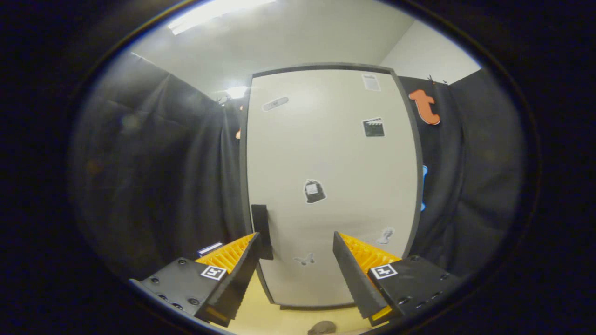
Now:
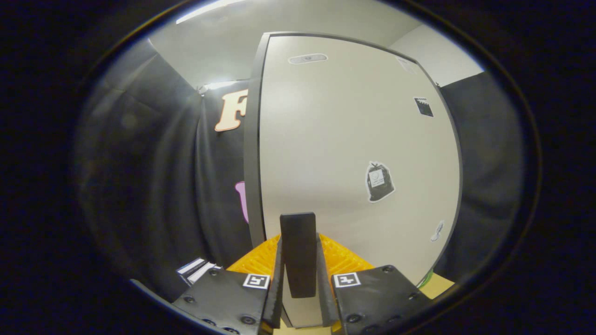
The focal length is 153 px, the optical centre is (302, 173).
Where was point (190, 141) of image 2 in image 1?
[216, 147]
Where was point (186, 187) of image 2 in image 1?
[213, 185]
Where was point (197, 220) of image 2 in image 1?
[221, 211]
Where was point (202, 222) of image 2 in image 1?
[226, 213]
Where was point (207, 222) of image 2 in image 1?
[230, 213]
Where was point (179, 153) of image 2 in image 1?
[207, 157]
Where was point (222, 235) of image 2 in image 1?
[241, 223]
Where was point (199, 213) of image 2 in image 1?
[223, 206]
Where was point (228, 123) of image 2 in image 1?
hidden
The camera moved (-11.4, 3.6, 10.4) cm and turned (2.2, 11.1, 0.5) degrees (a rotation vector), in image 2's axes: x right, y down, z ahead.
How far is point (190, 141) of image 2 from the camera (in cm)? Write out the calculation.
Same point in image 1: (216, 147)
Lens distortion: too large to triangulate
Depth ≈ 62.3 cm
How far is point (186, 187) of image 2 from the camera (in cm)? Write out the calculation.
Same point in image 1: (213, 185)
Lens distortion: too large to triangulate
Depth ≈ 55.3 cm
